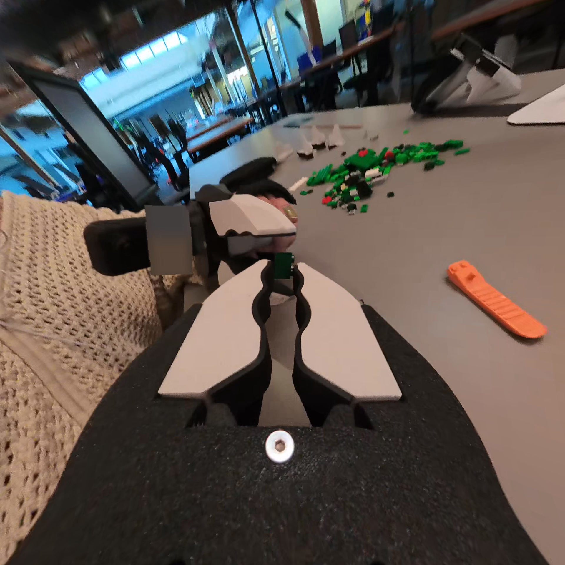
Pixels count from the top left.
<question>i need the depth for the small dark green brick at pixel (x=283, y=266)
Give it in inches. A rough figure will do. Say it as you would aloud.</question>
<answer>five inches</answer>
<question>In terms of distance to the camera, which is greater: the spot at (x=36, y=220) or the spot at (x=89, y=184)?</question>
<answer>the spot at (x=89, y=184)</answer>
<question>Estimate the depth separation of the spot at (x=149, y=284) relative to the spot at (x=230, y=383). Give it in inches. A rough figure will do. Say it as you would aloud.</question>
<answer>twelve inches</answer>
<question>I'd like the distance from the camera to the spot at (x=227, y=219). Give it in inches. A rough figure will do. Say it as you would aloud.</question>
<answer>seven inches</answer>
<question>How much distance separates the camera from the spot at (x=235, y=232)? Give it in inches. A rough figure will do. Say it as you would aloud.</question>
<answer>seven inches</answer>
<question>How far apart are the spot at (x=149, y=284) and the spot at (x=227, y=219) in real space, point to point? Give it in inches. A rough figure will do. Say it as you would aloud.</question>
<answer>ten inches</answer>
